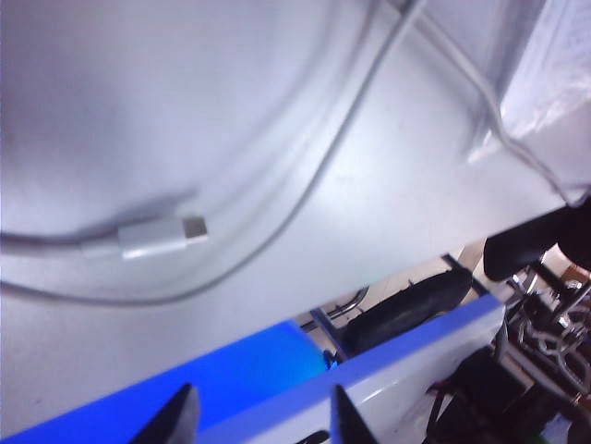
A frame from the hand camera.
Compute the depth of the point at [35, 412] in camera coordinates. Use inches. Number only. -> 5.9
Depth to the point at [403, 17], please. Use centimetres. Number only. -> 13.5
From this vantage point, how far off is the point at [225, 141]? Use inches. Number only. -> 5.0
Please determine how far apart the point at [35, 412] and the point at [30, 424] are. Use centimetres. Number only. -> 0.7
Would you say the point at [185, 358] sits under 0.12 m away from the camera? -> no
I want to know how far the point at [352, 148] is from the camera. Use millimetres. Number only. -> 161
